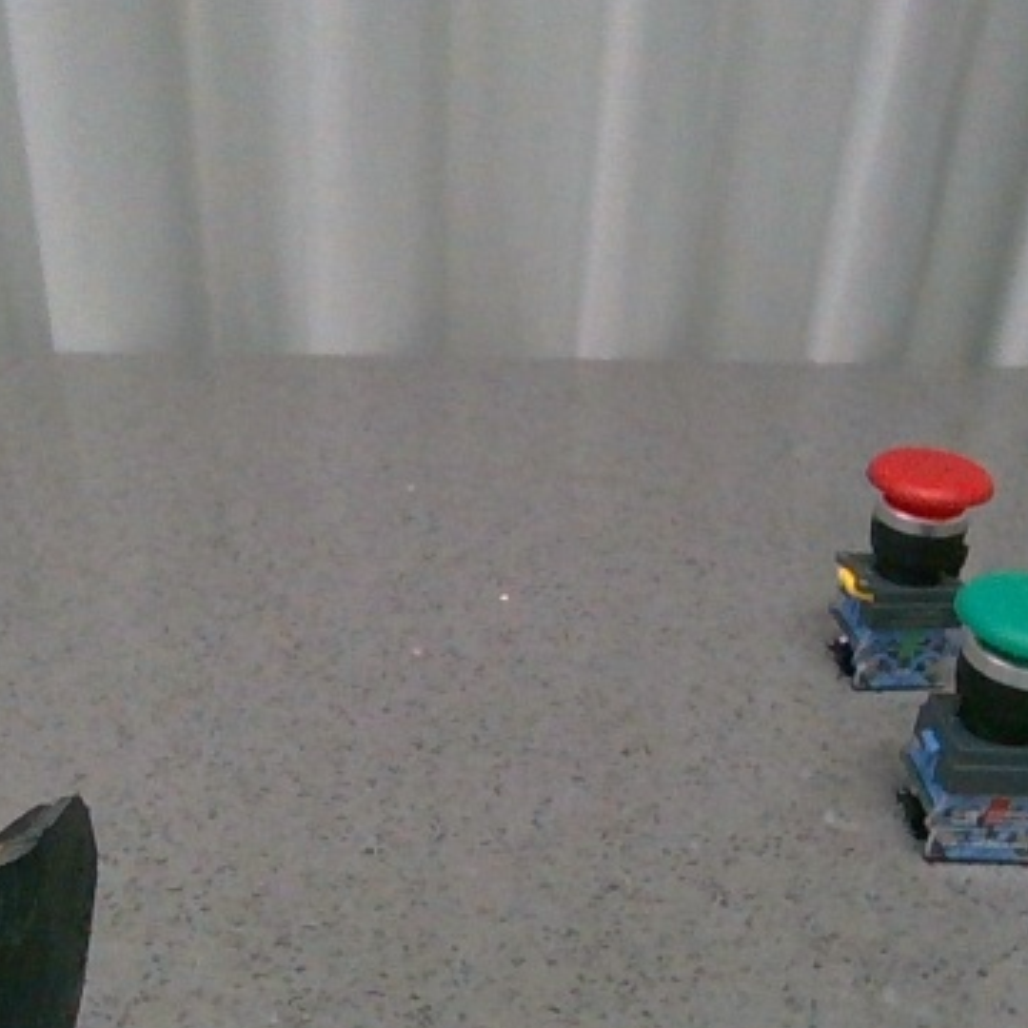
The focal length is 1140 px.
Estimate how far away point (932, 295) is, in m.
0.69
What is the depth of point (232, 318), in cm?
69.1
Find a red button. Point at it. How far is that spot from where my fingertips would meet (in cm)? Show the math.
Where the fingertips would meet: at (556, 792), depth: about 10.2 cm
Red button: at (935, 484), depth: about 35.3 cm
Ahead = object depth - fingertip depth = 35.3 - 10.2 = 25.1 cm
Right of the fingertips: about 14.3 cm
Down from the fingertips: about -5.0 cm
Total distance = sqrt(ahead^2 + right^2 + down^2) = sqrt(25.1^2 + 14.3^2 + (-5.0)^2) = 29.3 cm
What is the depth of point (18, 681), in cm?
38.4
